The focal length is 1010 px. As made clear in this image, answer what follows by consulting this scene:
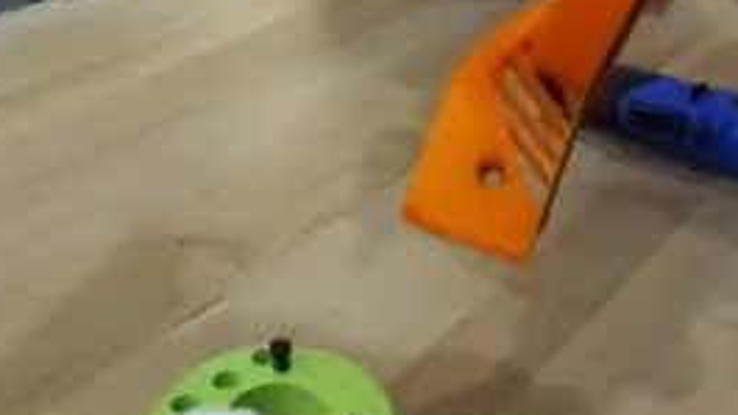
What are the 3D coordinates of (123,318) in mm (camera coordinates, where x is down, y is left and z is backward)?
(49, 105, -445)

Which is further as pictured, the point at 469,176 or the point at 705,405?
the point at 705,405

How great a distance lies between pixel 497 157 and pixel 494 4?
52.2cm

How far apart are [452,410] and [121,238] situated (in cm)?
19.0

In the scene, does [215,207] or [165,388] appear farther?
[215,207]

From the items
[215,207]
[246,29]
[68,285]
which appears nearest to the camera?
[68,285]

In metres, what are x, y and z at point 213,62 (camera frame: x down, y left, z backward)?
(-0.090, 0.097, -0.662)

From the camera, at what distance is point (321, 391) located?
1.258 feet

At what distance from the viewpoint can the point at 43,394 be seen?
1.328ft

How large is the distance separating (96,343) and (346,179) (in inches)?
6.85

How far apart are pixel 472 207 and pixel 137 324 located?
22.0 cm

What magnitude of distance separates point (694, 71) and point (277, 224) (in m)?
0.343

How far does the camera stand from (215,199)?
0.530m

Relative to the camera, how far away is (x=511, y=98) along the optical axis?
28.0 cm

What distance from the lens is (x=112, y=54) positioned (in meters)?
0.664

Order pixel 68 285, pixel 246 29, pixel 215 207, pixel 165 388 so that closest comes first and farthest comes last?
pixel 165 388 < pixel 68 285 < pixel 215 207 < pixel 246 29

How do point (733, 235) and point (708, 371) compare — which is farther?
point (733, 235)

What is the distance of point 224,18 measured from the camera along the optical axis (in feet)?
2.364

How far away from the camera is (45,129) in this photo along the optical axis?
582 mm

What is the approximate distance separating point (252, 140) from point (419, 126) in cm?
9.9

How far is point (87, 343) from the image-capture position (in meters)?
0.432

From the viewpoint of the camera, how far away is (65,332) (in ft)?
1.432

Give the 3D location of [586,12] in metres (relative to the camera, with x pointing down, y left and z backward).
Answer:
(-0.050, -0.056, -0.261)
